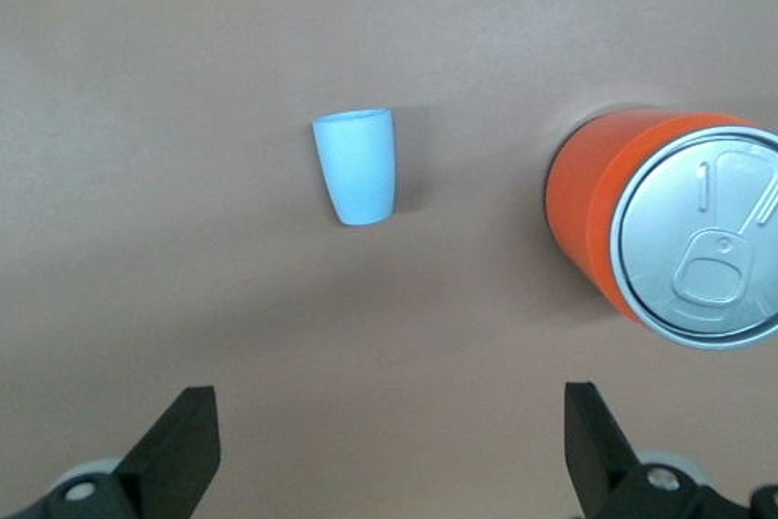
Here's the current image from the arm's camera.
### With x growing to the right, is centre_x minus the grey pull-tab lid's x greater than zero?
No

### For a loop over y counting down from height-1 in top-left-origin pixel coordinates, which is reached first, the cup or the grey pull-tab lid?
The grey pull-tab lid

### Rotating the image by a full turn, which half holds the grey pull-tab lid, right or left?
Right

### If you pan a magnifier upward starting at the photo's bottom edge, which of the cup or the grey pull-tab lid does it pass over first?
The grey pull-tab lid

### To close the horizontal gap between the cup and the gripper by moving only the gripper, should it be shifted left or right?
Left

### From the camera's perspective, if the gripper moves sideways to knock the cup aside, is the gripper side closest to the cup its left or right?
Left

